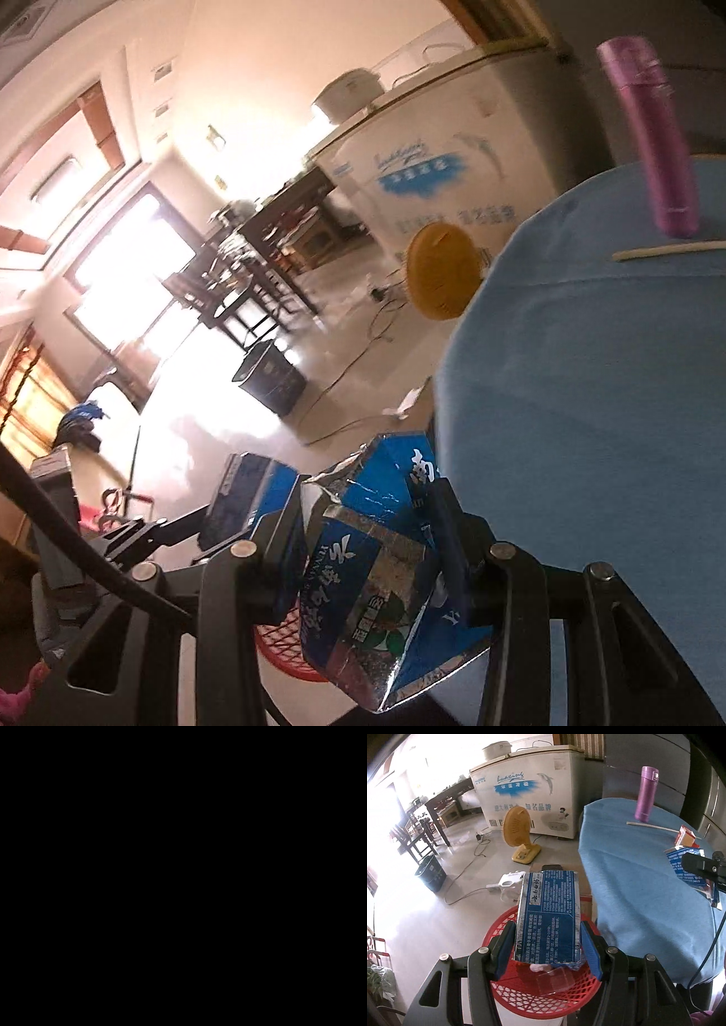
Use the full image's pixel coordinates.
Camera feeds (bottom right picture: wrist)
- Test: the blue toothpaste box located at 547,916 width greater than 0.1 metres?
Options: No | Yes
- No
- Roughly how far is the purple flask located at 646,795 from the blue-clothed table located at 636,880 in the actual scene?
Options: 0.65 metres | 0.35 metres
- 0.35 metres
